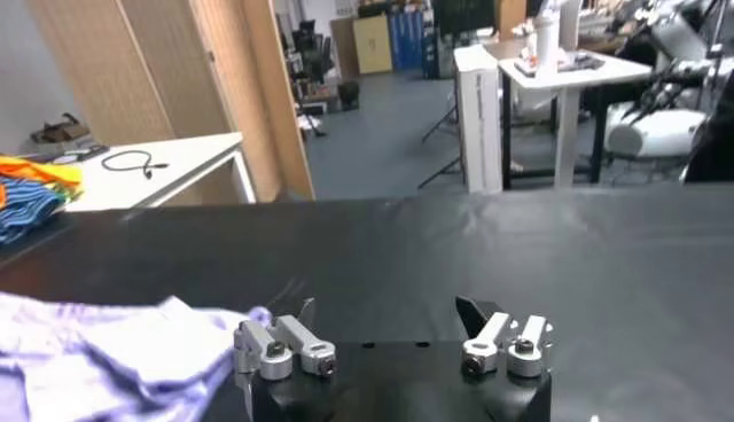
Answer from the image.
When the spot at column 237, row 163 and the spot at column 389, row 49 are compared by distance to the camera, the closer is the spot at column 237, row 163.
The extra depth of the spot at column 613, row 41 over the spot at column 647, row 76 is 1.1 m.
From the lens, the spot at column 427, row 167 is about 2.9 m away.
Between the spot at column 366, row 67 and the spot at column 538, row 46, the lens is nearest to the spot at column 538, row 46.
